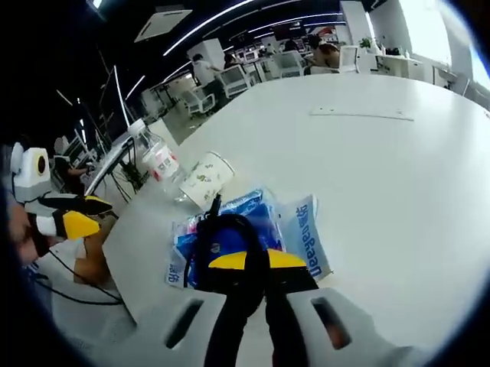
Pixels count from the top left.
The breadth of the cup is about 55mm.
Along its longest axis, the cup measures 83mm.
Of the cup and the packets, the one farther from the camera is the cup.
